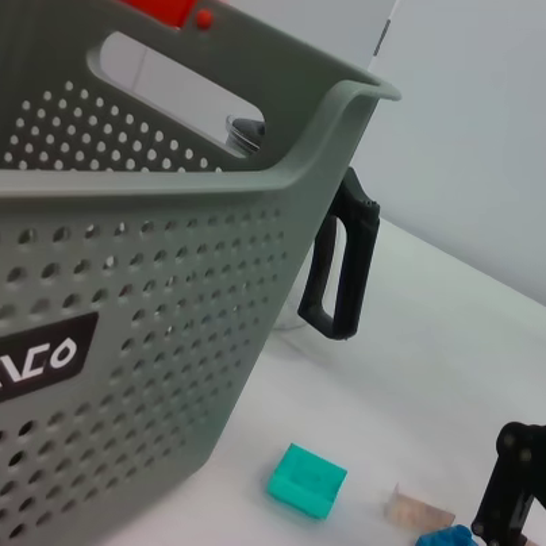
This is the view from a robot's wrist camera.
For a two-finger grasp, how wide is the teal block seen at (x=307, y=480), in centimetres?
3.1 centimetres
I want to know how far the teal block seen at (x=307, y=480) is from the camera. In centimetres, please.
39.2 centimetres
